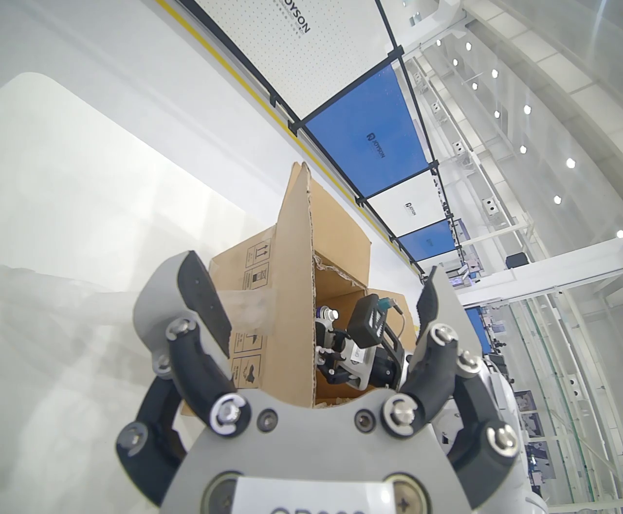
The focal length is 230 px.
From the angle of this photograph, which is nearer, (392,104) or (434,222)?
(392,104)

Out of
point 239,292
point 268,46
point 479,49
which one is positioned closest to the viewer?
point 239,292

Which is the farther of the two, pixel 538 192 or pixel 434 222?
pixel 538 192

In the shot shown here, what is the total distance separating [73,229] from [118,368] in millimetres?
176

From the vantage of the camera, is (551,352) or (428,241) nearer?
(428,241)

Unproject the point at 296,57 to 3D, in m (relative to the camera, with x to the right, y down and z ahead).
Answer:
(-0.176, -1.622, 1.819)

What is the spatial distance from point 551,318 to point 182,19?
26.476 ft

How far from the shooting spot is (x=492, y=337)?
18.043ft

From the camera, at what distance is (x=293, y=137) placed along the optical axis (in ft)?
7.565

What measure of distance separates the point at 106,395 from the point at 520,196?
7331 mm

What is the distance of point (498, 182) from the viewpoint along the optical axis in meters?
5.619

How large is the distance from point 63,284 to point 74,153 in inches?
6.94

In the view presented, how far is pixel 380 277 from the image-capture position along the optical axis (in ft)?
10.377

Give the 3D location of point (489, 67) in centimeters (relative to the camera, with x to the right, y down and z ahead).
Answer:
(392.9, -435.2, 489.9)

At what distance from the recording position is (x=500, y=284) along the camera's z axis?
4951 mm

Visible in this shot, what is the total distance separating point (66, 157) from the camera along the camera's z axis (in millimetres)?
276

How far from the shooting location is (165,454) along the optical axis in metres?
0.064

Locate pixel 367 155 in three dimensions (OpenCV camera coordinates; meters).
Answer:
(0.575, -1.190, 2.691)

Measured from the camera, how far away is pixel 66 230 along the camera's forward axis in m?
0.258

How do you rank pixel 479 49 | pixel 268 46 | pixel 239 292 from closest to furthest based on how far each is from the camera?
pixel 239 292, pixel 268 46, pixel 479 49

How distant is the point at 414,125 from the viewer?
7.817 feet

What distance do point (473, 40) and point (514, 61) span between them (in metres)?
1.185

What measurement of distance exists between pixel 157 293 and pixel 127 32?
1808mm
